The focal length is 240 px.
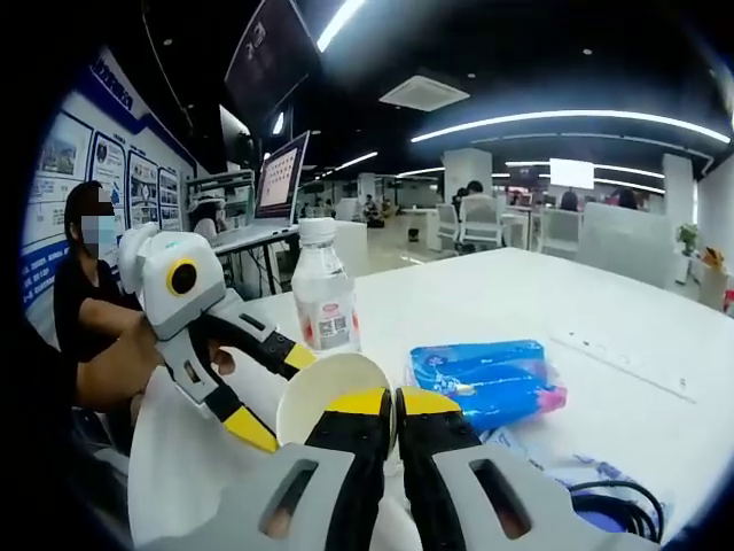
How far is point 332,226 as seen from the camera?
20.1cm

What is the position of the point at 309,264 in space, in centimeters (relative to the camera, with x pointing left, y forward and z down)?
(7.0, 20.2, -1.3)

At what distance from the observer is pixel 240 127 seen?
1.038 meters

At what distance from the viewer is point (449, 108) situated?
3.117 metres

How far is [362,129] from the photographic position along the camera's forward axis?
416.1cm

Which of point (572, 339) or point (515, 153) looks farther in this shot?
point (515, 153)

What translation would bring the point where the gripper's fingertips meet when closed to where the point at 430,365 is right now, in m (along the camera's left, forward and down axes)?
(-0.023, 0.070, 0.018)

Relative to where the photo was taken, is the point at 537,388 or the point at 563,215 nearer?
the point at 537,388

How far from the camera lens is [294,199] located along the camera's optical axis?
0.507m

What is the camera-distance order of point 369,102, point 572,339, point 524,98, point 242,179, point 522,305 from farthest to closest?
point 242,179 > point 369,102 > point 524,98 > point 522,305 > point 572,339

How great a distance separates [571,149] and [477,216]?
3.049m

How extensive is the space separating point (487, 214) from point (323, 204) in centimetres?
395.9

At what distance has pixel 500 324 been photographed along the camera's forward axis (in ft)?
1.178

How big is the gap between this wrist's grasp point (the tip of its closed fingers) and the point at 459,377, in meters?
0.081

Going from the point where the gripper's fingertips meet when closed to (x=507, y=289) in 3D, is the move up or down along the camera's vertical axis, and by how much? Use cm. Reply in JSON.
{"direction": "up", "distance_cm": 3.2}

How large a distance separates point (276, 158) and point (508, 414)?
0.782m

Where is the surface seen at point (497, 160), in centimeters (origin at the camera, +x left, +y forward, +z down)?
(-222.6, 430.9, -248.5)

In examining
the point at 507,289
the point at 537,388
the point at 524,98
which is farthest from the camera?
the point at 524,98

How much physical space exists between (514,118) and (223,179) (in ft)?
16.904

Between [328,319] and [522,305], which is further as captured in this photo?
[522,305]

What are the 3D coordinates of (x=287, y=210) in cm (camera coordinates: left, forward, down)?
(24.6, 53.0, -16.4)

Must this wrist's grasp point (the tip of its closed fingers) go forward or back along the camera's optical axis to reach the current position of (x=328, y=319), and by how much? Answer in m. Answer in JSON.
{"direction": "forward", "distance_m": 0.076}

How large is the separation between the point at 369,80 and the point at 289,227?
9.992 ft

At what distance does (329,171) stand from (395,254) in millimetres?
2693

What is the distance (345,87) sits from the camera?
250.1cm

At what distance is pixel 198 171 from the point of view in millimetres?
3510

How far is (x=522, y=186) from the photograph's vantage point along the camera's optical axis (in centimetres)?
291.1
